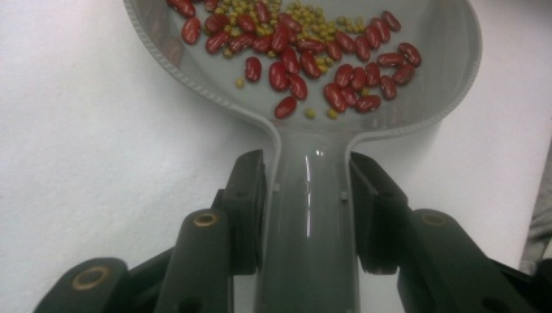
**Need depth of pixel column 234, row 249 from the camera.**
Roughly 7 centimeters

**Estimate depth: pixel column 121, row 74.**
Roughly 13 centimeters

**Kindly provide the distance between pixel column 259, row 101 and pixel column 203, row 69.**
Roughly 3 centimeters

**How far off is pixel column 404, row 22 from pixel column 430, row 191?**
Roughly 10 centimeters

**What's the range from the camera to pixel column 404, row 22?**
Roughly 17 centimeters

